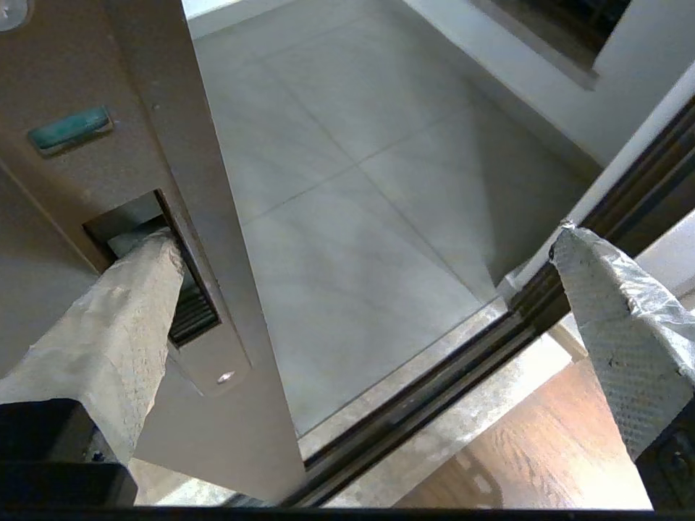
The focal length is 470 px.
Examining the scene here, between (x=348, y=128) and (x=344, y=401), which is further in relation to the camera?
(x=348, y=128)

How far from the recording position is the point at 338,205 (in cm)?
152.6

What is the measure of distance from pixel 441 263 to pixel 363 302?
0.272 metres

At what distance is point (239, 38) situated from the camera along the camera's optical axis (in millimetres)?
1893

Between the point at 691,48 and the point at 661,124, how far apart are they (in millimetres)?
681

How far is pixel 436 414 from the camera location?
118.2 cm

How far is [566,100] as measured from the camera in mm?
1592

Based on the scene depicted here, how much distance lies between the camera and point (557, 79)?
157.6 centimetres

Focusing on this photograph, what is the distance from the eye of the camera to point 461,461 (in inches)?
44.34

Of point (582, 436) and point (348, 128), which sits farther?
point (348, 128)

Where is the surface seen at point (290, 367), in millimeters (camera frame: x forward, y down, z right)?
(1267, 293, -155)

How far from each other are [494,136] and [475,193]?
271 mm

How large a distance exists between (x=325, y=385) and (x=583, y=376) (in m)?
0.680

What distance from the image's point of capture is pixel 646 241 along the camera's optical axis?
0.892 m

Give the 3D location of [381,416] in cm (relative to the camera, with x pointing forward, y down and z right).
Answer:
(119.1, 39.7, 8.6)

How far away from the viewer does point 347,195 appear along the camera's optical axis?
154.6 centimetres

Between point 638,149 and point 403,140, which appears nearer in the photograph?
point 638,149
